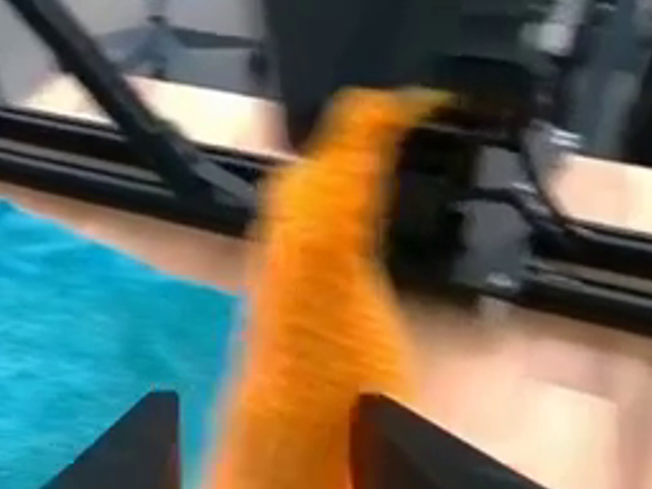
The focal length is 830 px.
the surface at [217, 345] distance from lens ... 444 millimeters
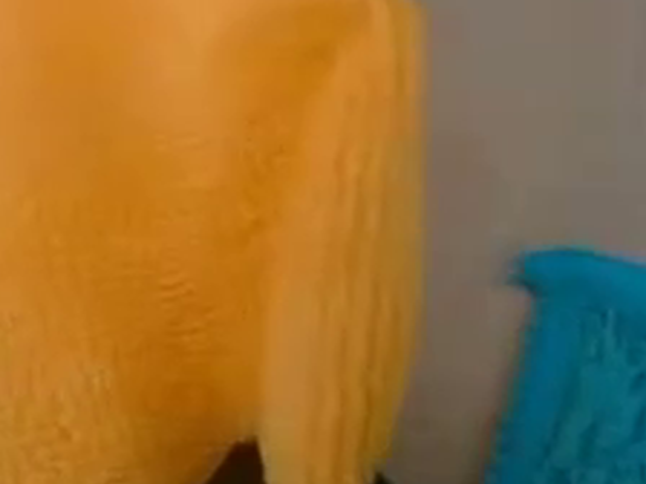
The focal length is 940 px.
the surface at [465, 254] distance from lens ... 104 millimeters
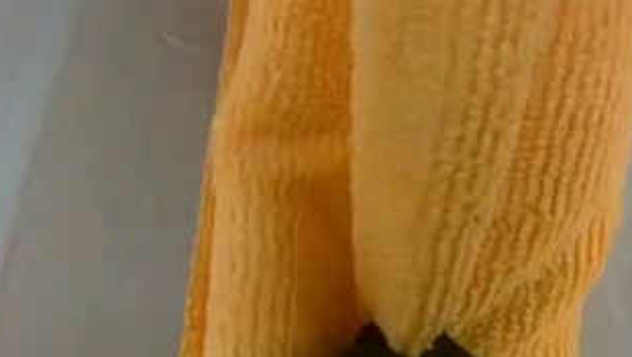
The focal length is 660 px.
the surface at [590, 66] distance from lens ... 100 millimeters
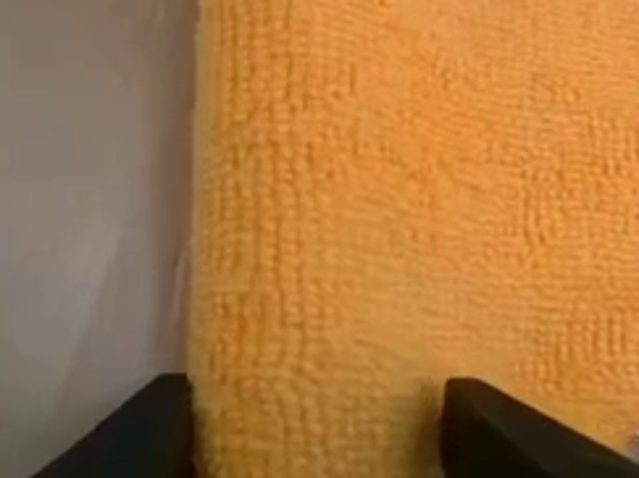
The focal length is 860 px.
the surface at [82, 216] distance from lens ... 106 millimeters
